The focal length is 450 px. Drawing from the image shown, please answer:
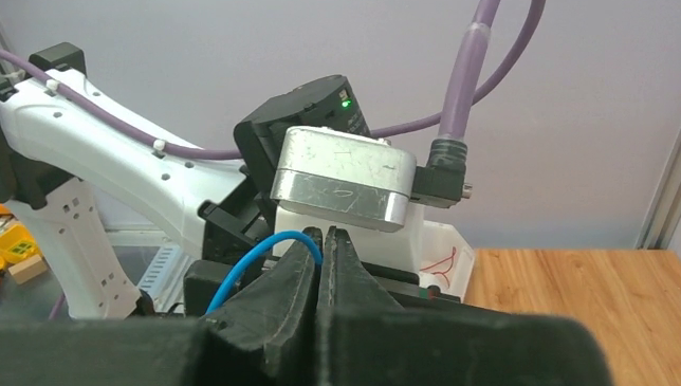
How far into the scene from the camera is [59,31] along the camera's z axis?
0.670 meters

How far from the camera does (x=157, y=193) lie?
0.301 meters

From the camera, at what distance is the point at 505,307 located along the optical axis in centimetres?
66.6

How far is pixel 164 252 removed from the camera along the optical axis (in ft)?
2.713

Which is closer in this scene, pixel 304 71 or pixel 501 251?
pixel 304 71

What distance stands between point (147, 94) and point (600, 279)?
2.497 ft

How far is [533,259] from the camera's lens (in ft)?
2.408

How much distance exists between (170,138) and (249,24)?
14.18 inches

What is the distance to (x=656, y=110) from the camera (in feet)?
2.074

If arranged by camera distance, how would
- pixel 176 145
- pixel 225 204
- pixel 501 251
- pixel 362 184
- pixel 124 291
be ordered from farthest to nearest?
pixel 501 251, pixel 124 291, pixel 176 145, pixel 225 204, pixel 362 184

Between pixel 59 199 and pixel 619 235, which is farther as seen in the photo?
pixel 619 235

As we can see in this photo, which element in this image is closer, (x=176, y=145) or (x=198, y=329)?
(x=198, y=329)

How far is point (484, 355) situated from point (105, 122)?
344 mm

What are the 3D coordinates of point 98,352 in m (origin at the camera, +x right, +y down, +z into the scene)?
(-0.017, 0.011, 0.032)

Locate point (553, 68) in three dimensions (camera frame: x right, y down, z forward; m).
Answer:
(0.291, -0.171, 0.615)

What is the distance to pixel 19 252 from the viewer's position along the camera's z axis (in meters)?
0.825

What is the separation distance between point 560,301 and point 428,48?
0.413m

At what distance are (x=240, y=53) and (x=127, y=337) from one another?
2.213 feet

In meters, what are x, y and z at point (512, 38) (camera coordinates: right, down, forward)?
(0.228, -0.205, 0.597)

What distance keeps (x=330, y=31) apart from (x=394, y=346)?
0.636 metres

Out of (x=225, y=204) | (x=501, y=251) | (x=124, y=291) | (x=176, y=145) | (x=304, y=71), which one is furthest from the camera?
(x=501, y=251)

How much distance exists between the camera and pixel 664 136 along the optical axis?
2.142 ft

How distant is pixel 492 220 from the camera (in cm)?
78.2
